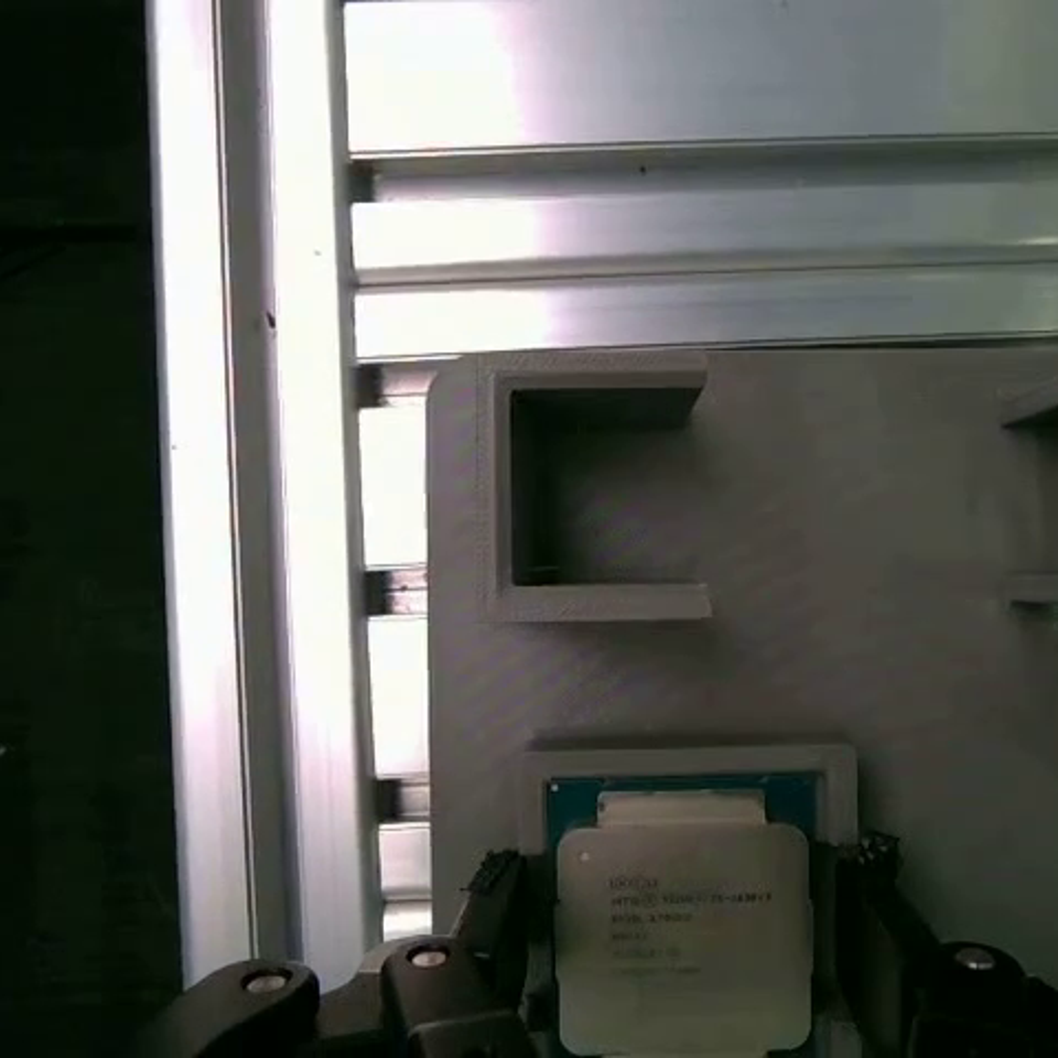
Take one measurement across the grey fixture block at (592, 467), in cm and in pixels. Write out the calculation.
Actual size ≈ 3.8 cm
Endpoints: (590, 356), (595, 621)
Apparent size = sqrt((595 - 590)^2 + (621 - 356)^2) = 265 px
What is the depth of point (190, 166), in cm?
16.6
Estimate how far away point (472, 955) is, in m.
0.109
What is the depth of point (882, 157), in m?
0.173
